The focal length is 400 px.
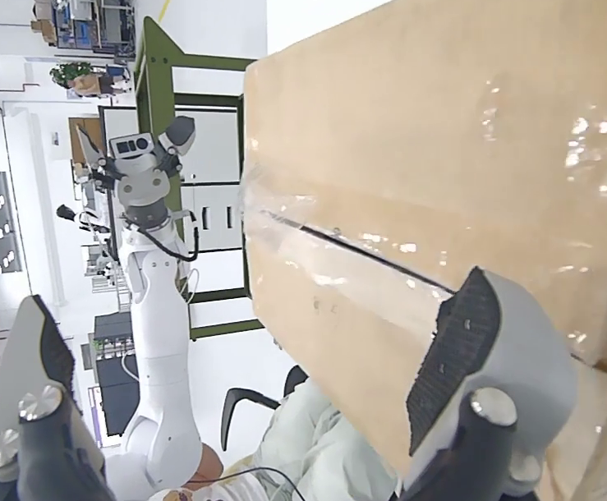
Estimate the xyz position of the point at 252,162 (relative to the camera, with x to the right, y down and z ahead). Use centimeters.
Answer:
(-4.7, -7.8, 35.2)

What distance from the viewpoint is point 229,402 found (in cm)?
107.1

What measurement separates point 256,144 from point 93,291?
22.446 feet

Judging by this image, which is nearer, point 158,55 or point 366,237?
point 366,237

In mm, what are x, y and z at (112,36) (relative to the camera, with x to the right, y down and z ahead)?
(-2648, -2980, 5286)

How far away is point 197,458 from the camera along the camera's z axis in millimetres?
583

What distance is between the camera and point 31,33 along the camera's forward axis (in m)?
5.092

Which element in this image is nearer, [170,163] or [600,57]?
[600,57]

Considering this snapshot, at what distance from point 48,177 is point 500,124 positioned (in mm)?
7116

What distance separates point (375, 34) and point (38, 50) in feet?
22.289

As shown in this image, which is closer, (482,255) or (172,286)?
(482,255)

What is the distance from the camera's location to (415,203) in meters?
0.179

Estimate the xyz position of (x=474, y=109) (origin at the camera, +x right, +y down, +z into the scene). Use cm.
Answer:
(6.1, -5.0, 14.6)

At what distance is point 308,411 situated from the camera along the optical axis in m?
0.856

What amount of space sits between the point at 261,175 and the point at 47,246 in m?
7.029

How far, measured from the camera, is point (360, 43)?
198mm

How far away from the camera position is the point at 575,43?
0.114 m

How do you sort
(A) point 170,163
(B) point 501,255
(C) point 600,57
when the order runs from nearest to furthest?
(C) point 600,57
(B) point 501,255
(A) point 170,163

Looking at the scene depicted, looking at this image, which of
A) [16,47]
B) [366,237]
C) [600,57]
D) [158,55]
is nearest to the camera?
[600,57]

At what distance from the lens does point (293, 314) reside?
1.038ft

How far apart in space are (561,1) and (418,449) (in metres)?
0.128

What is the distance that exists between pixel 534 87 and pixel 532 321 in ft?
0.264

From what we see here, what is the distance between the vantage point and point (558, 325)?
12.7 cm
